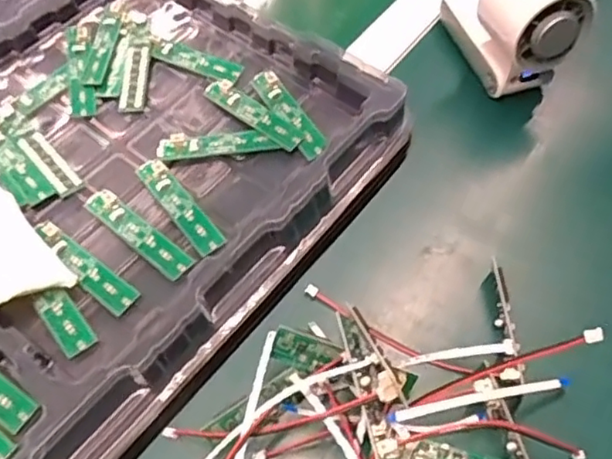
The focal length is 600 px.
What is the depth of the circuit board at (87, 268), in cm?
35.6
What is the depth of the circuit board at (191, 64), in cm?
44.2
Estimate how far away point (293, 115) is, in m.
0.409
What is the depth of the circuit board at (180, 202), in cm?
37.6
